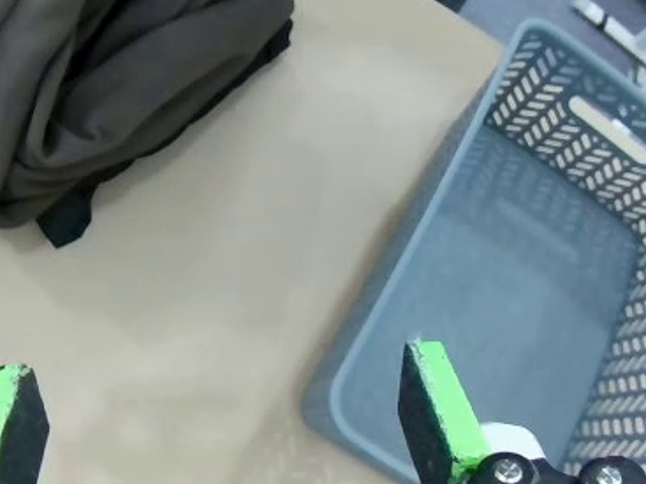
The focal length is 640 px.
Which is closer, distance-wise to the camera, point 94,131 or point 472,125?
point 94,131

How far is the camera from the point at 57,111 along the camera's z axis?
0.319m

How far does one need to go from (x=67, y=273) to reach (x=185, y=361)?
0.099m

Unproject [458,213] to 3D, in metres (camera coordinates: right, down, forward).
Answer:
(0.105, -0.021, 0.489)

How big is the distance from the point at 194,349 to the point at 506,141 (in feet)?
0.991

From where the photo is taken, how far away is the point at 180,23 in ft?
1.159

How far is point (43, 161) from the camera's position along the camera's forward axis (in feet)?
1.012

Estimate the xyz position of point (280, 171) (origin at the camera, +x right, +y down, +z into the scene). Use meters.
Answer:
(-0.030, -0.051, 0.467)

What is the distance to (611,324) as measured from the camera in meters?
0.498

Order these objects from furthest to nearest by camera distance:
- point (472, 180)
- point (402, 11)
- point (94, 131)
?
point (402, 11) → point (472, 180) → point (94, 131)

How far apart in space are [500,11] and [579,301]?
4.811 feet

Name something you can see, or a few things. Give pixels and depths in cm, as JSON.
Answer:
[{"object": "dark brown garment", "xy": [58, 14], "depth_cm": 29.1}]

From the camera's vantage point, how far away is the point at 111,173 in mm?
407

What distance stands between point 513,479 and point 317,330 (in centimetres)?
34.9

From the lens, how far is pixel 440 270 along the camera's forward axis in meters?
0.473

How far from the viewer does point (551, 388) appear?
469mm

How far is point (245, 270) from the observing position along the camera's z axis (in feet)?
1.444

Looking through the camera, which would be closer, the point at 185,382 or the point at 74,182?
the point at 74,182
